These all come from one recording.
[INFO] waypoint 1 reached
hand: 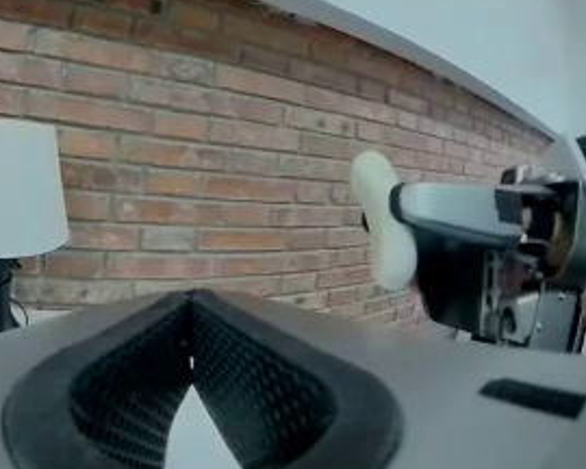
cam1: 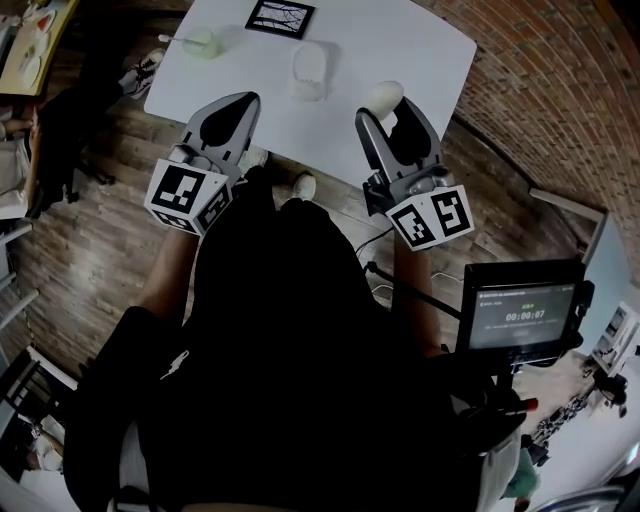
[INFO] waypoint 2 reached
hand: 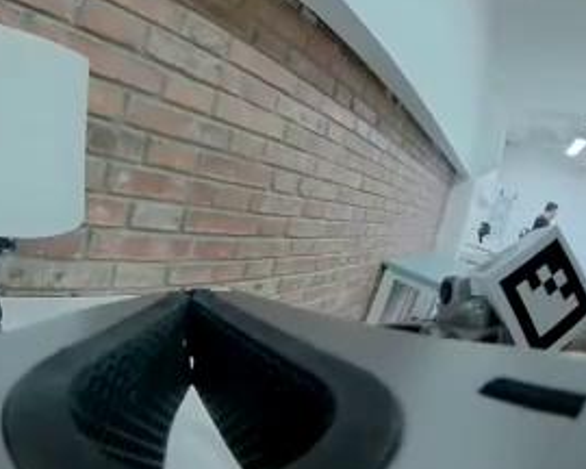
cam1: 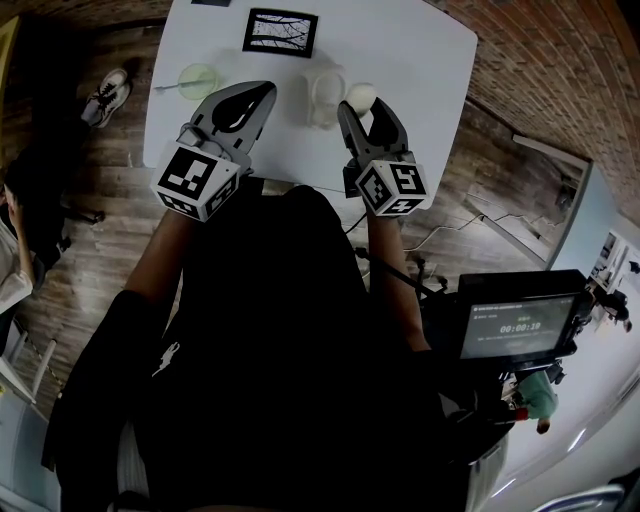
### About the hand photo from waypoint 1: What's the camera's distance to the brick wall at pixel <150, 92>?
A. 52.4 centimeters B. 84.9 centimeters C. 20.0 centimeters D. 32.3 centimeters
A.

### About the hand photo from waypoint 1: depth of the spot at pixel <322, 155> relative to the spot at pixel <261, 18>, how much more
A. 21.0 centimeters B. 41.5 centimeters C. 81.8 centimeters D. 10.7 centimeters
A.

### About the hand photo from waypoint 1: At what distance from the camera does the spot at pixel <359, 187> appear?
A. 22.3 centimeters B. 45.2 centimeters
A.

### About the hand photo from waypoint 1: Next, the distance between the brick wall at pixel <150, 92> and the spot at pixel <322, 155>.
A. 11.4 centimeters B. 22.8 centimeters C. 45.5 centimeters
C.

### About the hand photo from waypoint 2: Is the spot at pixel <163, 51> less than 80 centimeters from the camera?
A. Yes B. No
A.

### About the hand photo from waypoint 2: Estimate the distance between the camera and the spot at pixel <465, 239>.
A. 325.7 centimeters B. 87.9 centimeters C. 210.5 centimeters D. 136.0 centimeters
A.

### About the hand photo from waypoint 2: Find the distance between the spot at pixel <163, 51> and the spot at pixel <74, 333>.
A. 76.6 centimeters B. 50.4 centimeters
B.

